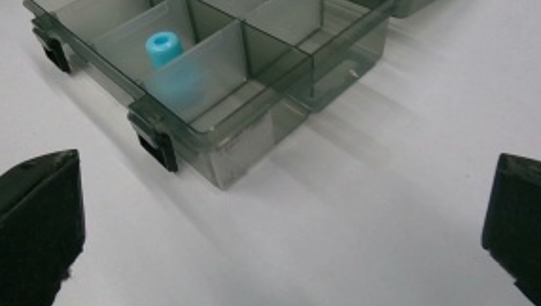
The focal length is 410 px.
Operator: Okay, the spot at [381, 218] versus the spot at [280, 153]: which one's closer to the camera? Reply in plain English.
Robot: The spot at [381, 218], by the look of it.
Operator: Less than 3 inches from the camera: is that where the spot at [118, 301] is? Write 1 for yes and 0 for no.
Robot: 0
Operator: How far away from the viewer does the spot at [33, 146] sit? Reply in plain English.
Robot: 8.7 inches, roughly.
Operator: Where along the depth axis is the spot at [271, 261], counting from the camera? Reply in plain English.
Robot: That's 6.6 inches.
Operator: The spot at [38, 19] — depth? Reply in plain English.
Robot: Somewhere near 9.4 inches.
